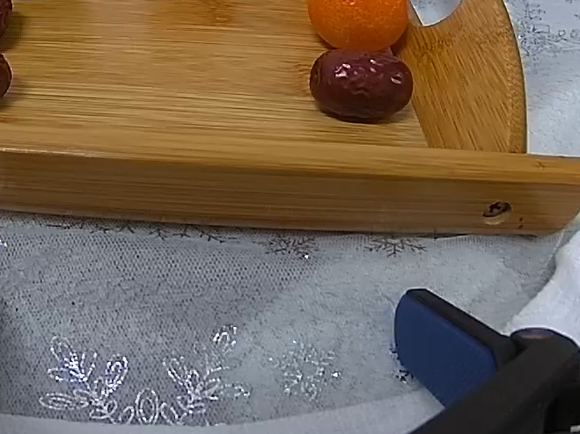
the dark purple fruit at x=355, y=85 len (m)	0.031
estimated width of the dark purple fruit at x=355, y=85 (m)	0.020
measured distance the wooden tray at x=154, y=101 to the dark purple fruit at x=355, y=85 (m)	0.061
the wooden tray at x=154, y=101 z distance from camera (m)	0.202
